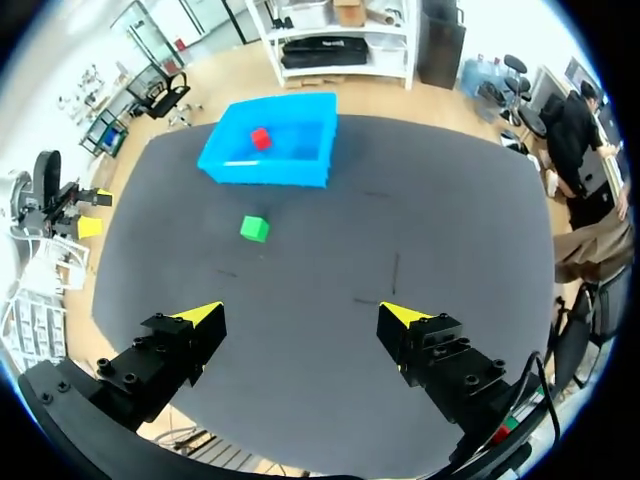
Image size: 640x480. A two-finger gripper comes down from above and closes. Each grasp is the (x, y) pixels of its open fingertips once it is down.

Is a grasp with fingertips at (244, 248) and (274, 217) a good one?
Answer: Yes

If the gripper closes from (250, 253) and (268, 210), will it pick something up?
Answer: Yes

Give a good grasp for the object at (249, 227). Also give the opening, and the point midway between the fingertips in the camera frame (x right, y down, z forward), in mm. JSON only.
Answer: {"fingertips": [[251, 253], [260, 209]], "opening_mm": 73, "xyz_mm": [-83, -3, 329]}

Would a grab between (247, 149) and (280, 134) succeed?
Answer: Yes

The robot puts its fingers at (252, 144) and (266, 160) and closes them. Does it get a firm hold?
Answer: No

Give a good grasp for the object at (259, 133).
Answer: [[252, 147], [275, 137]]

